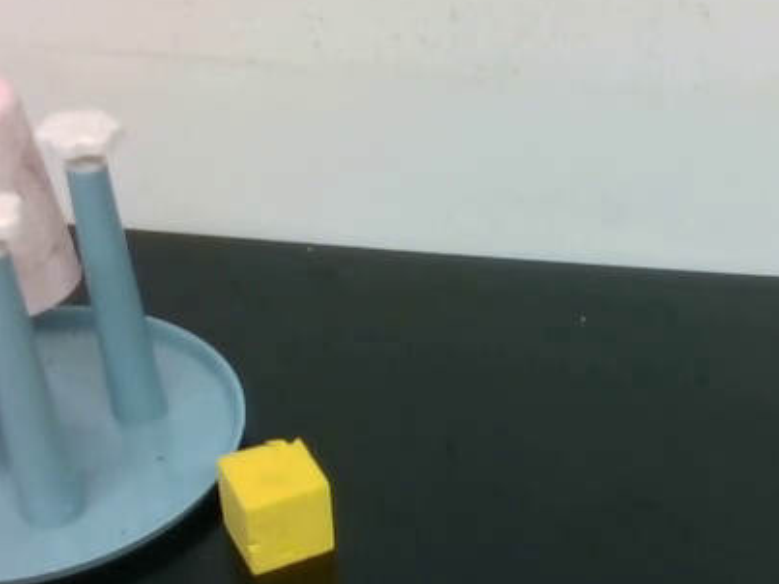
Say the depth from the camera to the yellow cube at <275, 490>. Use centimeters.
approx. 43.9 centimeters
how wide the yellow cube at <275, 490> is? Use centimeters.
approx. 4.4 centimeters
